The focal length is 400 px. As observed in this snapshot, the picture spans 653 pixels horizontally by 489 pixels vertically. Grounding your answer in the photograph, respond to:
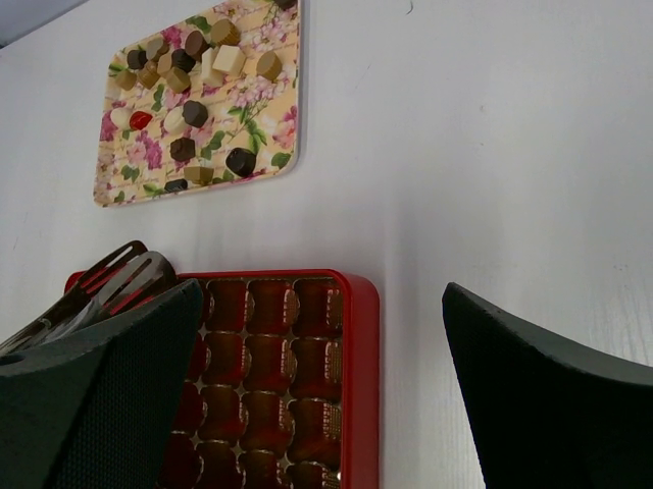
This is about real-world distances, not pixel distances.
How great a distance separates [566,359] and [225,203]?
36.6cm

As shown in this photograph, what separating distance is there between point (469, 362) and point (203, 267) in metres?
0.332

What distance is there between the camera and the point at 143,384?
4.10 inches

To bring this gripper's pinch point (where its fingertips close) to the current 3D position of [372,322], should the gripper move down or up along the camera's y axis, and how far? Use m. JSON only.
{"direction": "down", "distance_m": 0.040}

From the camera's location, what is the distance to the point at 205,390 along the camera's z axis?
0.321 m

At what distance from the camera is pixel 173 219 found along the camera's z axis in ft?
1.436

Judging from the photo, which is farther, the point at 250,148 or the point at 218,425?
the point at 250,148

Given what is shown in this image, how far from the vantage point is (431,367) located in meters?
0.290

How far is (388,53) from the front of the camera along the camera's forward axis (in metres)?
0.347

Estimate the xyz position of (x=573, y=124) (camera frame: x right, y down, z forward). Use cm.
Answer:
(16.9, -8.2, 27.1)

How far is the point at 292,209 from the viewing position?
0.367 m

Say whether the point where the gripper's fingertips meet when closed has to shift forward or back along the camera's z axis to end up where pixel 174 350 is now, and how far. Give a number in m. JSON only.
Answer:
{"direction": "back", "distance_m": 0.024}

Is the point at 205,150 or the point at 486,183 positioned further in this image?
the point at 205,150

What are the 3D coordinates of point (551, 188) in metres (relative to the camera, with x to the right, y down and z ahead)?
(0.153, -0.038, 0.271)

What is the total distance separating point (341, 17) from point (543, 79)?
195 millimetres

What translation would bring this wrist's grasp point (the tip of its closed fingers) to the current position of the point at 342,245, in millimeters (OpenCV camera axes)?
(15, -17, 189)

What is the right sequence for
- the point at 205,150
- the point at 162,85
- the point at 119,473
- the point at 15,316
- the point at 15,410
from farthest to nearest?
the point at 15,316, the point at 162,85, the point at 205,150, the point at 119,473, the point at 15,410

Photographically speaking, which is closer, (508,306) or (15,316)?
(508,306)

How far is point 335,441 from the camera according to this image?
0.976 ft

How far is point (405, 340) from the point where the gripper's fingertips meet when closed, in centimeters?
17.3

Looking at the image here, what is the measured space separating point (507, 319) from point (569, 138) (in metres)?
0.223

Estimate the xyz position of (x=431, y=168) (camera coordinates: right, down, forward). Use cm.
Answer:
(8.1, -5.9, 31.3)

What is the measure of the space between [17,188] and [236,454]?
576mm

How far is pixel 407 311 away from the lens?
30.4 cm

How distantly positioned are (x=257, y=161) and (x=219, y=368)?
196 mm

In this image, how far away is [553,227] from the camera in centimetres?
26.7

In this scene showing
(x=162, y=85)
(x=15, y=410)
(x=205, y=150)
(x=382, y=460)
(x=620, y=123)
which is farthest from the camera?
(x=162, y=85)
